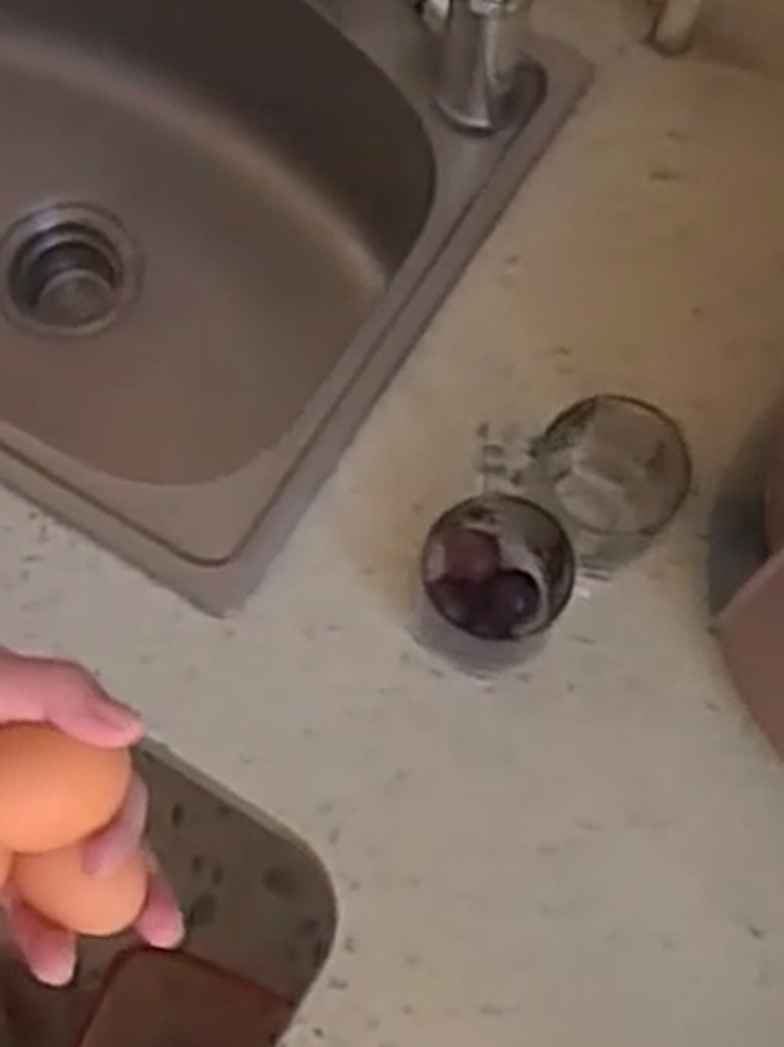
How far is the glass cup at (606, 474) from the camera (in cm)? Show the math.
Opposite edges: (566, 407), (659, 538)
Physical size ≈ 8.2 cm
Size in the image = √((659 - 566)² + (538 - 407)²) = 161 px
Focal length ≈ 1530 px
Depth = focal length · physical size / size in the image = 1530 · 8.2 / 161 = 77.9 cm
